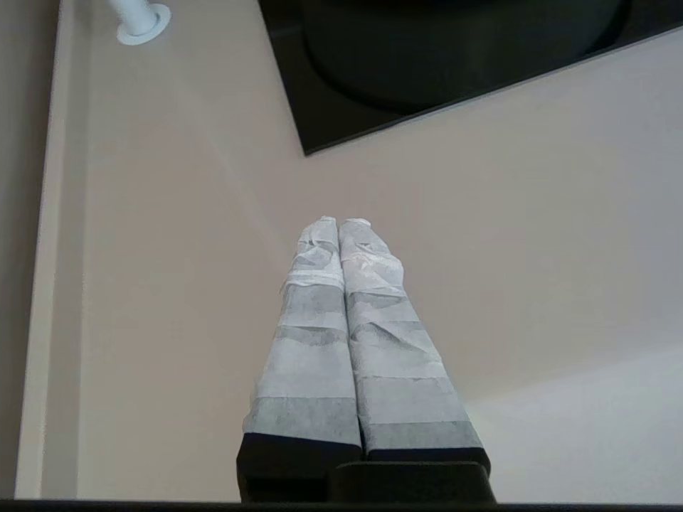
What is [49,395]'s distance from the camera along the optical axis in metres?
0.25

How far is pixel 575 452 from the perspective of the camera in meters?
0.22

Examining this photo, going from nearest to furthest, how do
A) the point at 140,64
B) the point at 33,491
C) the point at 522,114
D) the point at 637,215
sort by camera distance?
1. the point at 33,491
2. the point at 637,215
3. the point at 522,114
4. the point at 140,64

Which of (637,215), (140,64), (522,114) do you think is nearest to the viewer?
(637,215)

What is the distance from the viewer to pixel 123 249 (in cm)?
31.5

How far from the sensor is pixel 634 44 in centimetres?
31.9

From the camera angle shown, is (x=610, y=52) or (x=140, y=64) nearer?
(x=610, y=52)

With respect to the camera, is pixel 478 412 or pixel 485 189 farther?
pixel 485 189

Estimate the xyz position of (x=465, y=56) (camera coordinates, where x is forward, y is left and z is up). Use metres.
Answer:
(0.337, -0.087, 0.142)

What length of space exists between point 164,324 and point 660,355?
10.71 inches

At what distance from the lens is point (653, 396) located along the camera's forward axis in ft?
0.75

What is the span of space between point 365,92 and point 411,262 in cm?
13.8

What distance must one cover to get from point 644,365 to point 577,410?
0.04m

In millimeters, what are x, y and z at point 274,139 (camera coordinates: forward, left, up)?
(337, 50, 86)

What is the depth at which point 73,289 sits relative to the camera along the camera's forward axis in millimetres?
298

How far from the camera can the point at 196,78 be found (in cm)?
38.2

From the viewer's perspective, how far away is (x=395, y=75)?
1.117 feet

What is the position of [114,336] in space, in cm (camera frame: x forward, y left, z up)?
(28.8, 14.8, -5.2)

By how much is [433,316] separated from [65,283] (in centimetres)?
23.9

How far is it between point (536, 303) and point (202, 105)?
28.5 cm

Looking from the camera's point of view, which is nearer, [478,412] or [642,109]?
[478,412]

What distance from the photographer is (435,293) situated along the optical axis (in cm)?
26.7

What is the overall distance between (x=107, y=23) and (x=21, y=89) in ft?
0.39
